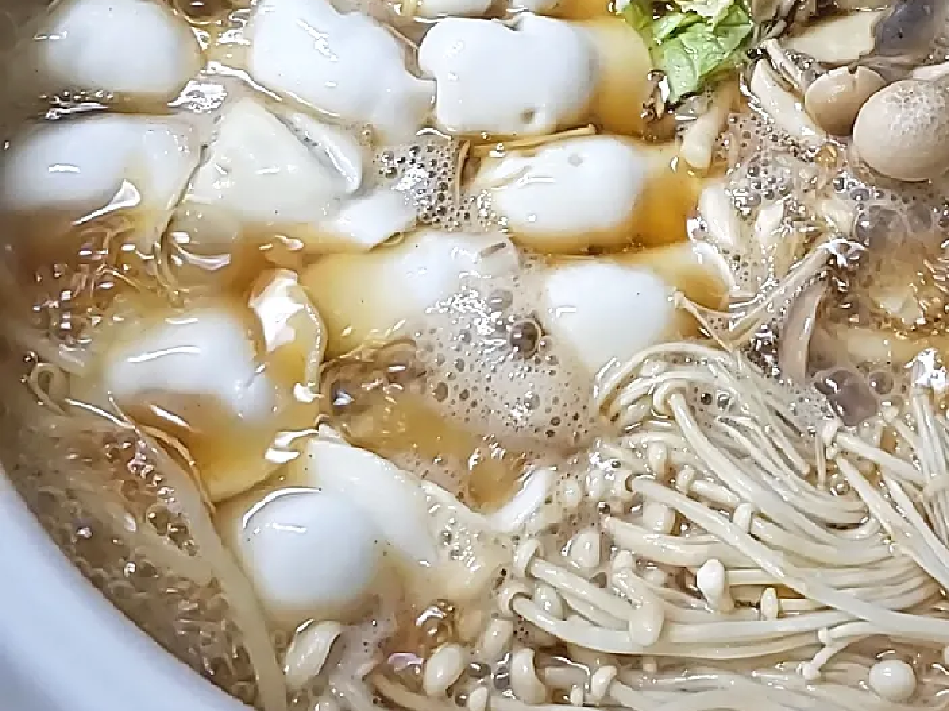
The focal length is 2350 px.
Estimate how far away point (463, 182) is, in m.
0.499
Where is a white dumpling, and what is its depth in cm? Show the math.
Position in the image: (284, 188)
Opposite edges: (191, 181), (412, 201)
Apparent size = sqrt((412 - 191)**2 + (201 - 181)**2) = 222 px
Real size ~ 4.6 cm
Depth = focal length * real size / apparent size = 2350 * 4.6 / 222 = 48.7 cm
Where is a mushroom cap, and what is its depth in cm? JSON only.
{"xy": [911, 130], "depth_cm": 47.9}
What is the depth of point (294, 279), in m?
0.483
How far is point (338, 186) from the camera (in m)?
0.490
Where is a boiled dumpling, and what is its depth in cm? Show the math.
Position in the image: (359, 536)
Opposite edges: (228, 529), (508, 547)
Apparent size = sqrt((508 - 228)**2 + (547 - 529)**2) = 281 px
Real size ~ 5.4 cm
Depth = focal length * real size / apparent size = 2350 * 5.4 / 281 = 45.2 cm
